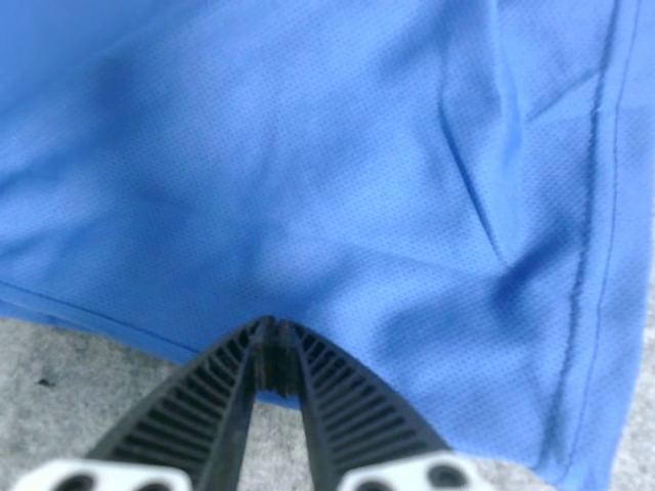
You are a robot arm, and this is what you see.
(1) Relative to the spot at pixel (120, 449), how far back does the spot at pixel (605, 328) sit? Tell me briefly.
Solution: 2.4 inches behind.
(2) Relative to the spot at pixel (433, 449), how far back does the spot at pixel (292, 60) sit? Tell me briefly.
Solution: 3.1 inches behind.
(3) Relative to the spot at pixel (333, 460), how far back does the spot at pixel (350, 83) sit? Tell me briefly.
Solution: 2.9 inches behind.
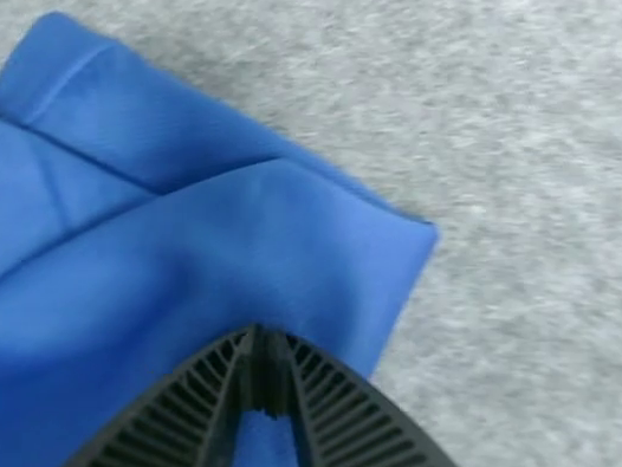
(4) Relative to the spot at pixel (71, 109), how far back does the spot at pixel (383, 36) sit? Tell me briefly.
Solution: 1.6 inches behind.
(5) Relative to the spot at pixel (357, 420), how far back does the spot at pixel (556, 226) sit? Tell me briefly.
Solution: 2.9 inches behind.
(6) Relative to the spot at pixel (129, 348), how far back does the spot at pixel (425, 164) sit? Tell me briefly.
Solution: 1.5 inches behind.
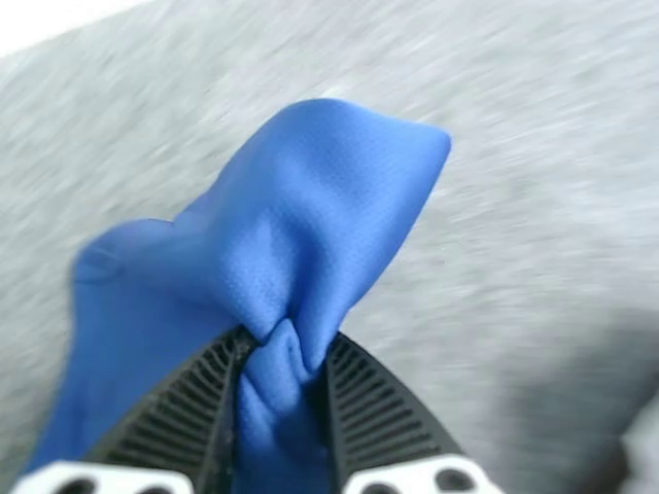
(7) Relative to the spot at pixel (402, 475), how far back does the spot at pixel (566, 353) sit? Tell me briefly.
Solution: 6.4 inches behind.
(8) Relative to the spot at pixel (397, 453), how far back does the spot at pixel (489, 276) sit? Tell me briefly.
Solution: 6.7 inches behind.
